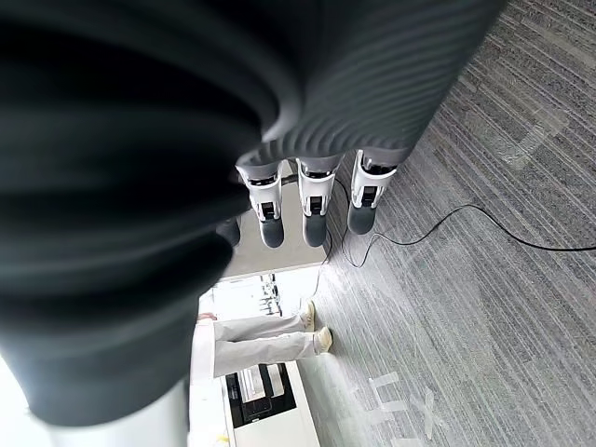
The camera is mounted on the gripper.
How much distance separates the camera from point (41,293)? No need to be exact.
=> about 5cm
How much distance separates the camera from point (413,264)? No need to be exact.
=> about 107cm
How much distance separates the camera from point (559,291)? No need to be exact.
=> about 67cm
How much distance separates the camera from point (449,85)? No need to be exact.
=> about 8cm
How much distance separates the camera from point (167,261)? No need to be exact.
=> about 6cm
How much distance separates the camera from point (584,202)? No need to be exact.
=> about 62cm
